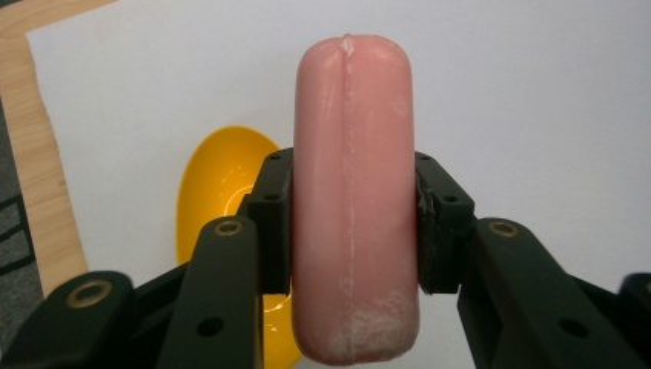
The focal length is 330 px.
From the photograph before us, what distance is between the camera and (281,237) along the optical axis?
75 mm

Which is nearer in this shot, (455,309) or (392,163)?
(392,163)

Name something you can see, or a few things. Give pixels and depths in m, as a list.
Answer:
- pink sausage [353, 200]: 0.069 m
- yellow bowl [223, 200]: 0.202 m

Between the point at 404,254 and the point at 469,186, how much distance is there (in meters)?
0.190

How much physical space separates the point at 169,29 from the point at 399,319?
0.980 feet

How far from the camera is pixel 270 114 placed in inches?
10.00

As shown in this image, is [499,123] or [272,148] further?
[499,123]

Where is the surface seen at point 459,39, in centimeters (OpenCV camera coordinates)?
(11.4, -12.4, 28.2)

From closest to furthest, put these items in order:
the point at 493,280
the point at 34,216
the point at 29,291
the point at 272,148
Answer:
1. the point at 493,280
2. the point at 272,148
3. the point at 34,216
4. the point at 29,291

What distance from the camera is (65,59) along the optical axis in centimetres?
26.5

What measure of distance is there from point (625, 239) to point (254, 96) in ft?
0.939

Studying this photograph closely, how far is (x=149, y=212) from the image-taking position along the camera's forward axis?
0.229 metres

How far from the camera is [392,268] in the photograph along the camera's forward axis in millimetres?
69

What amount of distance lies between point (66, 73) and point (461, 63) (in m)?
0.317

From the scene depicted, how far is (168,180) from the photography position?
0.774 ft

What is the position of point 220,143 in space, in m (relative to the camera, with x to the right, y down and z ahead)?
(-0.060, -0.024, 0.191)

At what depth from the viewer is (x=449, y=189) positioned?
7.7 cm

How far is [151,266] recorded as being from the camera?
8.58 inches
